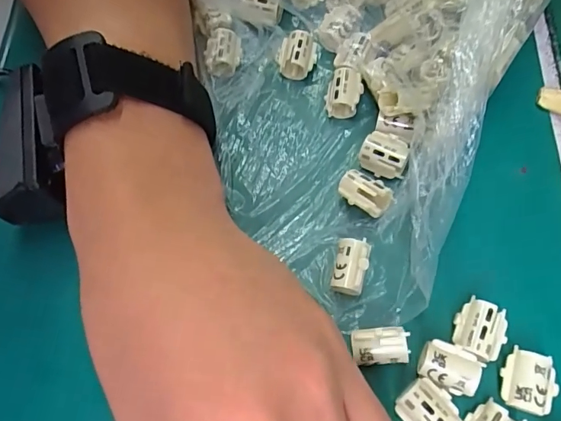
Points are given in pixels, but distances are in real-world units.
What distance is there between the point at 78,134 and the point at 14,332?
96 mm

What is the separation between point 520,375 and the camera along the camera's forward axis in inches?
6.59

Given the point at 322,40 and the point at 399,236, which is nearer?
the point at 399,236

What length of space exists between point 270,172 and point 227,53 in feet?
0.22

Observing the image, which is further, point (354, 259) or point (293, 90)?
point (293, 90)

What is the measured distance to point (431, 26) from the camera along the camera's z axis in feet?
0.68

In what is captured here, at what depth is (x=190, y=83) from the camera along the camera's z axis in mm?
189

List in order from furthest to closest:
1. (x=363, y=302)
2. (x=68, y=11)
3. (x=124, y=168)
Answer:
1. (x=68, y=11)
2. (x=363, y=302)
3. (x=124, y=168)

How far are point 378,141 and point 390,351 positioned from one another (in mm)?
93

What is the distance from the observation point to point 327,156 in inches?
8.50

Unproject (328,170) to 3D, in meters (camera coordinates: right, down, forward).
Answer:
(0.024, -0.020, 0.215)

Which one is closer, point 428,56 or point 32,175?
point 32,175

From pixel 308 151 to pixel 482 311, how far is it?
10.6cm

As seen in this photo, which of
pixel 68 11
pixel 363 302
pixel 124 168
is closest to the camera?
pixel 124 168

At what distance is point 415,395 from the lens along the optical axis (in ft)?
0.55

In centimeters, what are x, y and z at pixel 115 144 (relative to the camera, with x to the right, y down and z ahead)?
(-6.2, -2.5, 17.0)

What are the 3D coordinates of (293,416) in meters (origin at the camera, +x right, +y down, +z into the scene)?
(0.004, 0.056, 0.121)

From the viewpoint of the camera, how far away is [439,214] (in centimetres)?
17.0

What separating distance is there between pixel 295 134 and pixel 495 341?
12.8 cm

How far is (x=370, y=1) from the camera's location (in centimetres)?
23.6

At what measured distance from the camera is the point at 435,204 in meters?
0.17

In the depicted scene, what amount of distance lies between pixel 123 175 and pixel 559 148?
198 millimetres

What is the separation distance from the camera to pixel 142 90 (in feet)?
0.58
